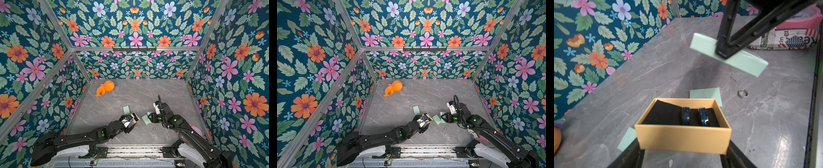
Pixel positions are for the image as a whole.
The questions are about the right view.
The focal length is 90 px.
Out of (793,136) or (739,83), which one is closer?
(793,136)

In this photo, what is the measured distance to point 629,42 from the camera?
53.6cm

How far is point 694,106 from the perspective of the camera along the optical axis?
117 mm

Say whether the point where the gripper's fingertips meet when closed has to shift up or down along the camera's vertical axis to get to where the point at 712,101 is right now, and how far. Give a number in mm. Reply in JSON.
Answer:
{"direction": "up", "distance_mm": 31}

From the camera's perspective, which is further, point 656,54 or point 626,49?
point 626,49

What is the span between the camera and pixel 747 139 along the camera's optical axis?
7.66 inches

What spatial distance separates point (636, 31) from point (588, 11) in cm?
19.4

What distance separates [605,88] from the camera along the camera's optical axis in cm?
43.8

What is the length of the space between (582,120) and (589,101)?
0.286ft

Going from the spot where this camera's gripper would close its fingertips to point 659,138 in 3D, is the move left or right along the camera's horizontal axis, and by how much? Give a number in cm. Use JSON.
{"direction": "left", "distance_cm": 2.0}

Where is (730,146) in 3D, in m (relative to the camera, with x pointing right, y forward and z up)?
(0.037, 0.075, -0.046)

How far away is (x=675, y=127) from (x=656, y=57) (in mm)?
443

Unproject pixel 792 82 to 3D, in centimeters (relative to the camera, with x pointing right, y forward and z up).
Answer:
(27.0, 23.4, 0.6)

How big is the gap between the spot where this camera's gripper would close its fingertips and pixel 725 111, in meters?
0.176

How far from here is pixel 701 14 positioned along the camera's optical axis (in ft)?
2.050

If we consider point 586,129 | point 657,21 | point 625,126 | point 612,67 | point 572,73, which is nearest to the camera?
point 625,126

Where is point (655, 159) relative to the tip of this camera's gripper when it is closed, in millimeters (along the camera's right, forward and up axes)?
(-65, 122, -113)

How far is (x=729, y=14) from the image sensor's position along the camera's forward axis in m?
0.081

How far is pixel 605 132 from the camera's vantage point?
29.8 centimetres

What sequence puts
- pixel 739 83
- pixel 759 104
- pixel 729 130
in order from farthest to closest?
pixel 739 83, pixel 759 104, pixel 729 130

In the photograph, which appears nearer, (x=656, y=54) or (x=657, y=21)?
(x=656, y=54)

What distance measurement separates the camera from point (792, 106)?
0.206m

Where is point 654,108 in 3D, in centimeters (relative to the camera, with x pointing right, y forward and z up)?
(-3.4, 10.8, -2.5)

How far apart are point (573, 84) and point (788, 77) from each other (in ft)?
2.594

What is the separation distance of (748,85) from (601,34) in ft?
2.076

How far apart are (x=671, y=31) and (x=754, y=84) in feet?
1.824

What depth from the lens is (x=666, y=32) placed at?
2.051ft
